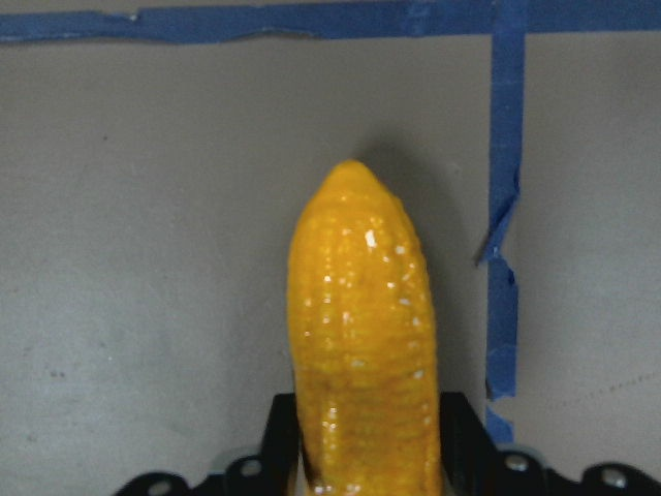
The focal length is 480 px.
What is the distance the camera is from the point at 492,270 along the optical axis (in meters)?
0.151

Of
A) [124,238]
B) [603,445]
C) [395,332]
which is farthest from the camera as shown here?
[603,445]

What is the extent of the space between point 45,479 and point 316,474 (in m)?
0.098

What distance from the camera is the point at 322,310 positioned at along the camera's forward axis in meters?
0.125

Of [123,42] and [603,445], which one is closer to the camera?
[123,42]

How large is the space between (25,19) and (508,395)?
18.5 centimetres

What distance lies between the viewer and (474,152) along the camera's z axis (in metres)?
0.144

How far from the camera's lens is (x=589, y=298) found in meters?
0.155

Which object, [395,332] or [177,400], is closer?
[395,332]

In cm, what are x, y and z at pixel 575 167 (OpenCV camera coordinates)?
(7.4, -2.4, 14.7)

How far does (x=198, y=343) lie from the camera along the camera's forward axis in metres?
0.152

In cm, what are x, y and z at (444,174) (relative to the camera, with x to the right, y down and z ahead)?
(3.3, -2.1, 14.5)

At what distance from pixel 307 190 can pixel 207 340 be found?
0.057m

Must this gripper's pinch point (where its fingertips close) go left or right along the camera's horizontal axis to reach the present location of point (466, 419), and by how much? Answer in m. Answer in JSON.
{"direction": "right", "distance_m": 0.026}

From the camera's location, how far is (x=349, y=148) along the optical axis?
5.61 inches

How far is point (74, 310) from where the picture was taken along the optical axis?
148mm

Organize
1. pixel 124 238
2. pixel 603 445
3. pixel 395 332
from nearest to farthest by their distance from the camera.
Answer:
pixel 395 332 < pixel 124 238 < pixel 603 445

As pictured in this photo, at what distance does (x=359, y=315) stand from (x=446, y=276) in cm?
4.1

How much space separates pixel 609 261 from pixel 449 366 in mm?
61

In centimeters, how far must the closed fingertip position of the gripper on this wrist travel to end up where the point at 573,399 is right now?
7.0

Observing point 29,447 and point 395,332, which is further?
point 29,447

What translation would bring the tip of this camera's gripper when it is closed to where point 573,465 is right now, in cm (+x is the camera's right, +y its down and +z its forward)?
(7.2, 1.7, 0.6)

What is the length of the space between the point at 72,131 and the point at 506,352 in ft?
0.493

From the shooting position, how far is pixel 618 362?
0.159 metres

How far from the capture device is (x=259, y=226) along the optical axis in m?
0.146

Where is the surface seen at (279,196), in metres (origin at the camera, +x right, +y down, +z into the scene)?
(-0.017, -0.014, 0.144)
